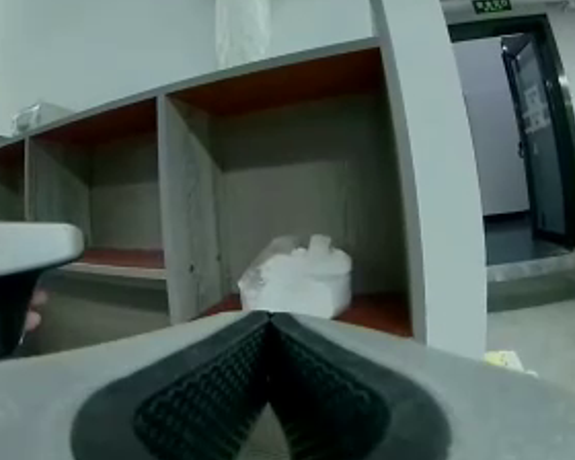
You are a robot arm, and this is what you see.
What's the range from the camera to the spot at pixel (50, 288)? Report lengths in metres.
That's 0.606 metres.
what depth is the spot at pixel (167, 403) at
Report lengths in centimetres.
About 6.9 centimetres.
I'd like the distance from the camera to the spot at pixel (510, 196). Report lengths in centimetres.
It's roughly 299.8 centimetres from the lens.
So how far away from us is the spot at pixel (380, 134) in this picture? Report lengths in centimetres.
It's roughly 37.3 centimetres from the lens.
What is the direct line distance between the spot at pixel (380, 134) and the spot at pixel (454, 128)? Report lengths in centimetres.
They're about 9.4 centimetres apart.
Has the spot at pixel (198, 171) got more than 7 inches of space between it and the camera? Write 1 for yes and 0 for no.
1
